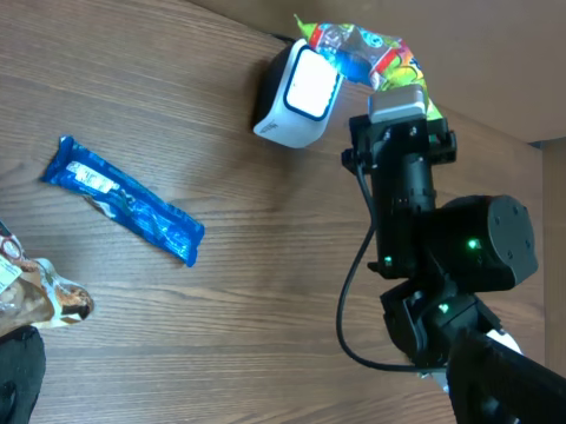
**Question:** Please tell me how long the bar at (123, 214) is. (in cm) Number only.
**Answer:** 18.8

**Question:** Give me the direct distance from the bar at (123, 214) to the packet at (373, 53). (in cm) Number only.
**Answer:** 30.9

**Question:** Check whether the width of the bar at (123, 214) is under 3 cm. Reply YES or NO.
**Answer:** NO

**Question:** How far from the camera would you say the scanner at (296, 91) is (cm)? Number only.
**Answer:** 49.6

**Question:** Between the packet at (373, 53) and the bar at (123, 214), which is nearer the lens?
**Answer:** packet

